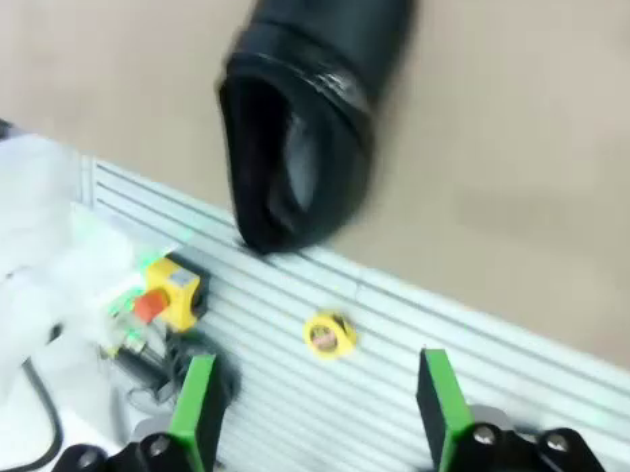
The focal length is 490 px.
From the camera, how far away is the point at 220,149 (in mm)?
403

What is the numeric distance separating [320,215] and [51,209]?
184.0 cm

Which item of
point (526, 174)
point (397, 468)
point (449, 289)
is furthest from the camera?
point (397, 468)

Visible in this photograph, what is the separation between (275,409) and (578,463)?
0.679 m

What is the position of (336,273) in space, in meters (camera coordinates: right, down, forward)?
(0.025, 0.043, 0.564)

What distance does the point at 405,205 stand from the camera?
0.339 metres

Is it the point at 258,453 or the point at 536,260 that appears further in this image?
the point at 258,453

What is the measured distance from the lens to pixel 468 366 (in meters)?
0.516

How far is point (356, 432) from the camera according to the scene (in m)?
0.651

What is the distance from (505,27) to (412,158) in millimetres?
108

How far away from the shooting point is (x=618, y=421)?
1.429ft

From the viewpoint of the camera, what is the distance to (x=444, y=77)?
0.956ft

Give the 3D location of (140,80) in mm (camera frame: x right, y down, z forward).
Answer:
(-162, -145, 421)

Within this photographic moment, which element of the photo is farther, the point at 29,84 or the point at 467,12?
the point at 29,84

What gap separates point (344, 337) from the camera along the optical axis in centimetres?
56.4

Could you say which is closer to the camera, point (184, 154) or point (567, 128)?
point (567, 128)

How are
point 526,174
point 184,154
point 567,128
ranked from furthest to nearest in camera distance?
1. point 184,154
2. point 526,174
3. point 567,128

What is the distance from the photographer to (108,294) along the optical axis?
2.244ft

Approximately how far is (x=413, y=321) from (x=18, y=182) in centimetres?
163.7

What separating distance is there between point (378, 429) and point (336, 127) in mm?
497

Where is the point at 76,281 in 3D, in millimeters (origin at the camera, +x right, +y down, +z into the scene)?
(-347, 66, 653)

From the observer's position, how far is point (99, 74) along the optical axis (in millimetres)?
448

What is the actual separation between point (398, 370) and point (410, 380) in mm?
20
